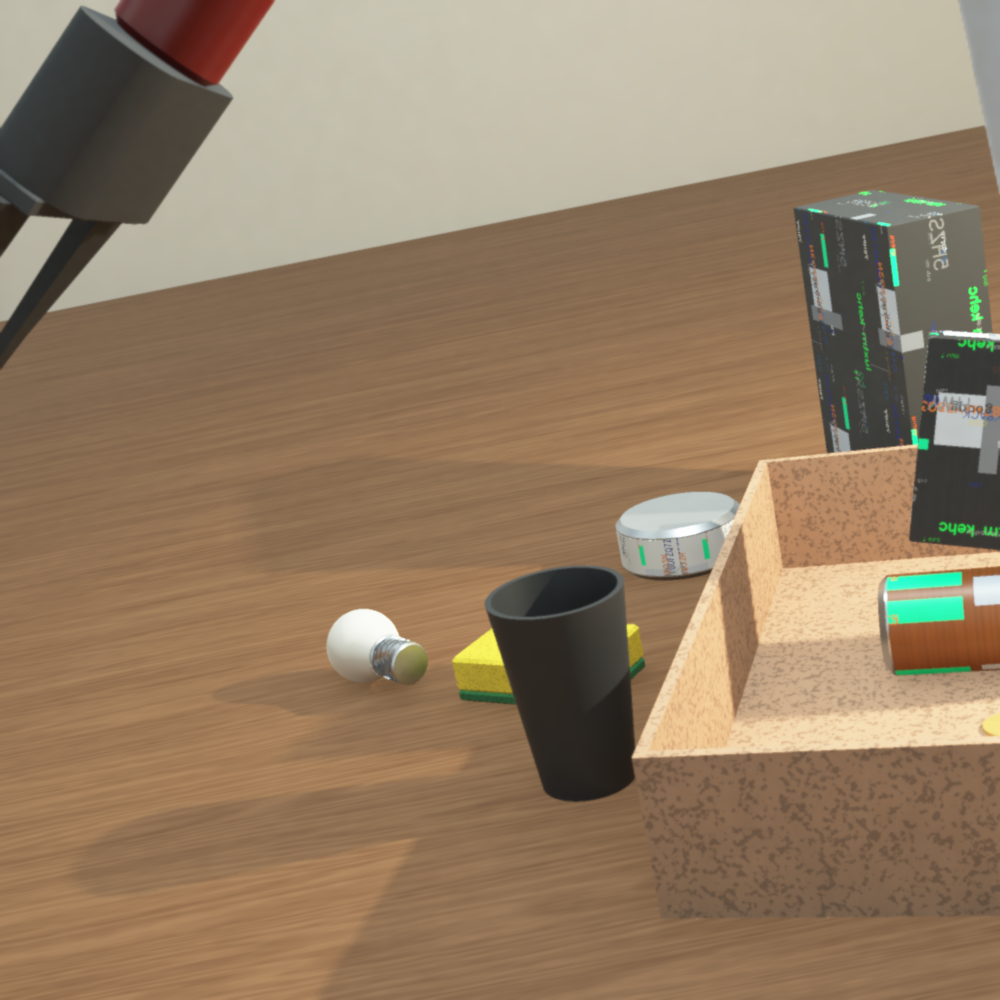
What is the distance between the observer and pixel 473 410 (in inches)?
64.02

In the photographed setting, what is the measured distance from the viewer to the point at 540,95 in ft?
10.134

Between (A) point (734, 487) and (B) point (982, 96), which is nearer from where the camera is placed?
(B) point (982, 96)

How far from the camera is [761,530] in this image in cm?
95.7

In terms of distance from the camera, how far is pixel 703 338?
5.733ft

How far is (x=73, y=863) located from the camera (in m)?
0.819

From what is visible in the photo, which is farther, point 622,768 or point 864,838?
point 622,768

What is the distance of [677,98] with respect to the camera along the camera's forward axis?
310.6cm

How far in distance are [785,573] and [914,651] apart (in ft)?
0.676

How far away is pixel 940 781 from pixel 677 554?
0.434m

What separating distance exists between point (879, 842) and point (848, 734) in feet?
0.530

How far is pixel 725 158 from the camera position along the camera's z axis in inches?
123.75

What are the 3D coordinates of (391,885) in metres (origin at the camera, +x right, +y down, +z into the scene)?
(-0.050, 0.178, 0.735)

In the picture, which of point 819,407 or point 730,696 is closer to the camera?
point 730,696

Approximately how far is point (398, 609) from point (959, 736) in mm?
442

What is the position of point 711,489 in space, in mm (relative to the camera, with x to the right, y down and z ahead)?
(162, -8, 1219)

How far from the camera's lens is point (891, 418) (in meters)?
1.009
